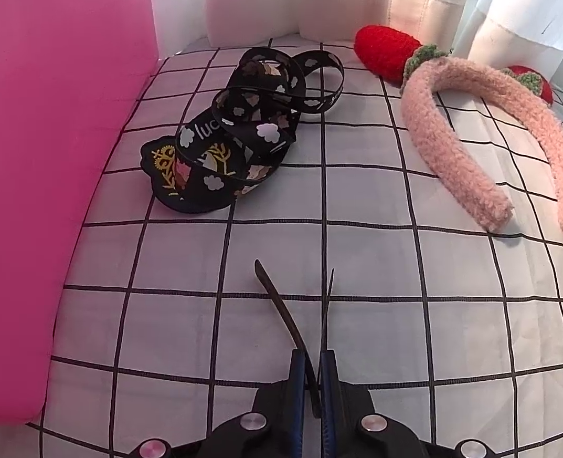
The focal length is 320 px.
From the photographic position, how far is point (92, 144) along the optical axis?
16.6cm

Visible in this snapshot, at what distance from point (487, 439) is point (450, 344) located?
1.97 inches

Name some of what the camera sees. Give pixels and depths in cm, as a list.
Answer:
- thin dark two-pronged hairpin (284,313): 13.5 cm
- black patterned lanyard (238,136): 16.7 cm

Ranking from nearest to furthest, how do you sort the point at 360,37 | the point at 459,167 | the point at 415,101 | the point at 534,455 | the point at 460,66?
the point at 534,455
the point at 459,167
the point at 415,101
the point at 460,66
the point at 360,37

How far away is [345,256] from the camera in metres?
0.149

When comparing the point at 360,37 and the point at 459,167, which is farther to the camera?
the point at 360,37

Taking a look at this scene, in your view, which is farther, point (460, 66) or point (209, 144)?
point (460, 66)

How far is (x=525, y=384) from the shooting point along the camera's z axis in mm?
110

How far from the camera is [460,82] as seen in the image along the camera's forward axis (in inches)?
8.44

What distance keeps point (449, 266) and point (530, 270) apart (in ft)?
0.184

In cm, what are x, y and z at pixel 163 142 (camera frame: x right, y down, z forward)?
(-6.7, -5.1, 17.2)

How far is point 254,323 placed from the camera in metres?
0.134

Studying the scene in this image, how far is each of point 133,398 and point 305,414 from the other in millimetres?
76

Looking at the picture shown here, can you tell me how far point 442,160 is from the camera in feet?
0.534

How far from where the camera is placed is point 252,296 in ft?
0.461

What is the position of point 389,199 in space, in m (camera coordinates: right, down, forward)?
(0.057, -0.017, 0.166)

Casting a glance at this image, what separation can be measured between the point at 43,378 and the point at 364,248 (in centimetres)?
17.3

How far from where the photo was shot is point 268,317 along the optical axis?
13.5cm
